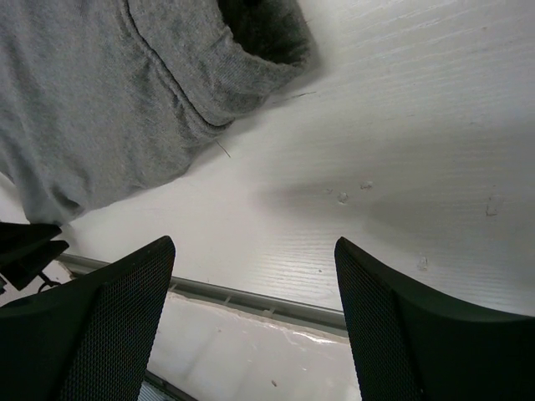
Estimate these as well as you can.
gripper lateral delta to the cloth at 115,87: Left by 8 centimetres.
remaining stroke from the fingertips to the cloth at 115,87: 8 centimetres.
